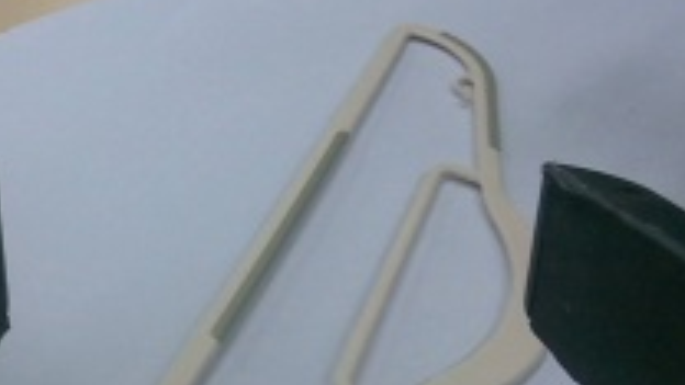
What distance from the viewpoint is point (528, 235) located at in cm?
35.9

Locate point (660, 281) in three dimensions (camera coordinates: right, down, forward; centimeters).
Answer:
(3.3, 0.9, 8.4)

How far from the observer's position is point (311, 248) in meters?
0.339

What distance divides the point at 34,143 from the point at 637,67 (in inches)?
14.62

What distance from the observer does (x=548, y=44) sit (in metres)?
0.496

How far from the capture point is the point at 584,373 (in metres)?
0.097

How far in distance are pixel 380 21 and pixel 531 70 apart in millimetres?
105

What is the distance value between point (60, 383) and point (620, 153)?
311mm

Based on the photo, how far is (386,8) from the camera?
1.695 ft

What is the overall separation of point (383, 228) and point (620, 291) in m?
0.265

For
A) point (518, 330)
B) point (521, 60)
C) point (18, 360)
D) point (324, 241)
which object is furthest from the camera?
point (521, 60)

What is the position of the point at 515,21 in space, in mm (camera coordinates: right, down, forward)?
(116, -119, 516)

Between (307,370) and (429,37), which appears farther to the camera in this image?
(429,37)

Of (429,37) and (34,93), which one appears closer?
(34,93)

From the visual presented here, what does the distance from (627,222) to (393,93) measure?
0.357 meters

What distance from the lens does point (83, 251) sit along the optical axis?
1.054 ft

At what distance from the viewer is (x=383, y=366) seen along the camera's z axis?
0.298 metres

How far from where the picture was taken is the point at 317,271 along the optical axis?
33.0cm

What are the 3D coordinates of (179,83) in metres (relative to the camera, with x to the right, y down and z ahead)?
(-0.101, -0.067, 0.428)

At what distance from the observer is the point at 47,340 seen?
284 mm

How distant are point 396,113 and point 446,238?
3.90 inches

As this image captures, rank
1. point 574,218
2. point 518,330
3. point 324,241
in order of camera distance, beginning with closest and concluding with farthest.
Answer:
point 574,218
point 518,330
point 324,241

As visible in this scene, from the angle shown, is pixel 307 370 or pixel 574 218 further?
pixel 307 370
